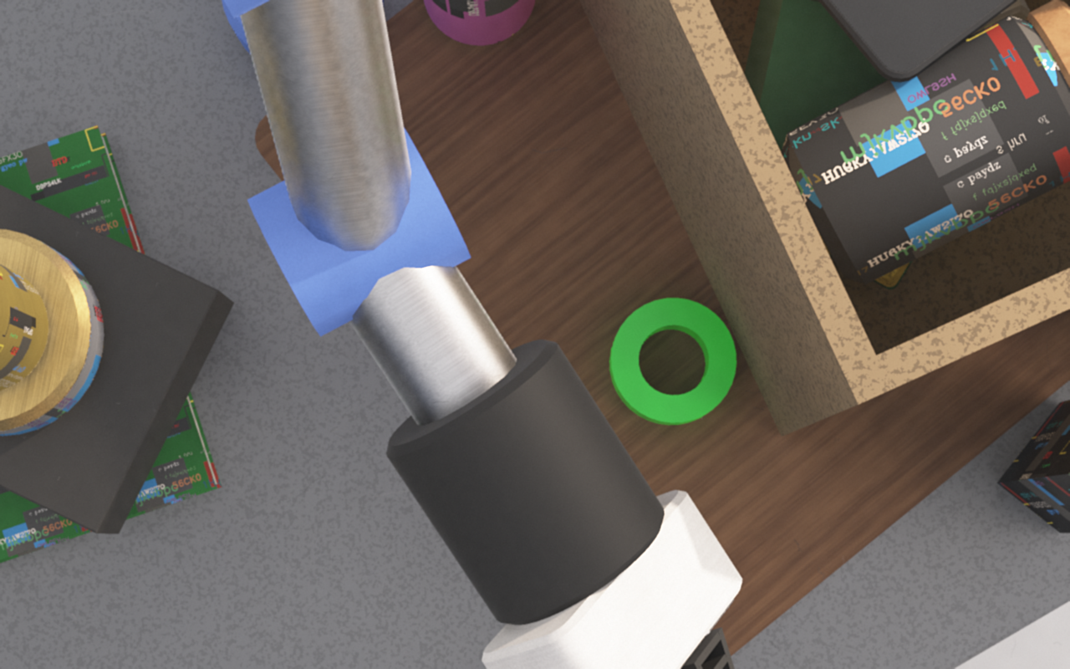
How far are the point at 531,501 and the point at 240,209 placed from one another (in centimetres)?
30.5

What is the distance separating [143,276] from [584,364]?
8.08 inches

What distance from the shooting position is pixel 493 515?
69.5cm

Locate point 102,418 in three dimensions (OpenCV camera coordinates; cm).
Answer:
(-18.5, 3.6, 86.3)

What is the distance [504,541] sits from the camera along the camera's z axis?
697mm

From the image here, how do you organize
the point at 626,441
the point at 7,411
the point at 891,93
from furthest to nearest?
1. the point at 626,441
2. the point at 7,411
3. the point at 891,93

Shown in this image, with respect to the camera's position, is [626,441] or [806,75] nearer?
[806,75]

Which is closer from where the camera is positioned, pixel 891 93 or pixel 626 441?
pixel 891 93

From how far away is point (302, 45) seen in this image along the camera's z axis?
58.7 cm

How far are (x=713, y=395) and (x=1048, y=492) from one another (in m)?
0.153

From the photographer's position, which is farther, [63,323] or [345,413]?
[345,413]

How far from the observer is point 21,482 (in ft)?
2.823

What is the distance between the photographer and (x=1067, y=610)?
5.440 feet

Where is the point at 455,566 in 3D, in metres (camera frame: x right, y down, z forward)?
(-0.037, 0.106, 0.923)

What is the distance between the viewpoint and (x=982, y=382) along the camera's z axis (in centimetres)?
93.1

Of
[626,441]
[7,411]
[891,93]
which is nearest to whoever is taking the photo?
[891,93]

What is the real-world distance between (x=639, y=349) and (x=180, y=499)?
221 mm

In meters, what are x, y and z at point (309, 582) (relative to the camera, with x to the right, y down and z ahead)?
(-0.103, 0.113, 0.922)

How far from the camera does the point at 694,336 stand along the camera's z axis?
3.042 ft

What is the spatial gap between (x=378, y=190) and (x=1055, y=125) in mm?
265

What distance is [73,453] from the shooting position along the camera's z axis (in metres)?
0.862

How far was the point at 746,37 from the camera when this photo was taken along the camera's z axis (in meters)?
0.944

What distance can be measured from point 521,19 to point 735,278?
0.168 metres
